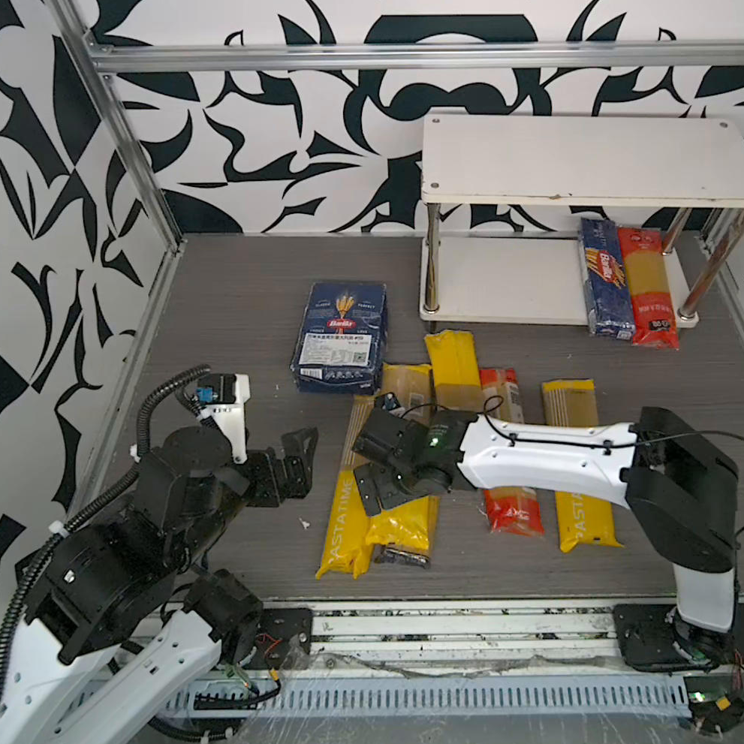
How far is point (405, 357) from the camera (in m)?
1.03
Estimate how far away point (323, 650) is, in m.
0.74
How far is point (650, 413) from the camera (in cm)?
51.0
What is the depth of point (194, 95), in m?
1.02
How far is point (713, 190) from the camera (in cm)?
80.9
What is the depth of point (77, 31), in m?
0.91
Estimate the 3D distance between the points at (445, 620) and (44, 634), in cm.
50.5
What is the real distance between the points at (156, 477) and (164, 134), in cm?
81.5
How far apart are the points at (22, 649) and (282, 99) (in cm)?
87.1
